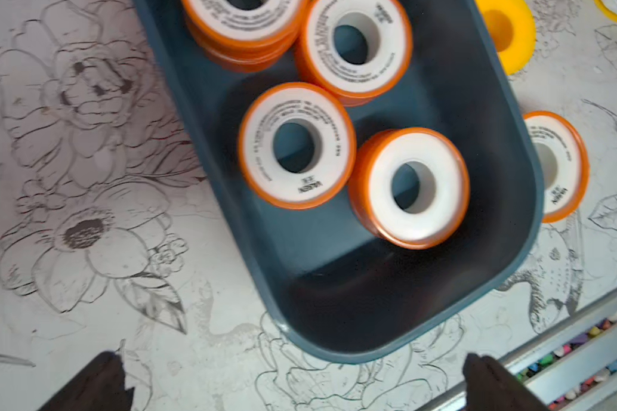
Input: Ignore everything else; how wide is the orange sealing tape spool @ (419, 225) (inches)? Reply in plain English.
Output: The width across the orange sealing tape spool @ (419, 225) works out to 3.0 inches.
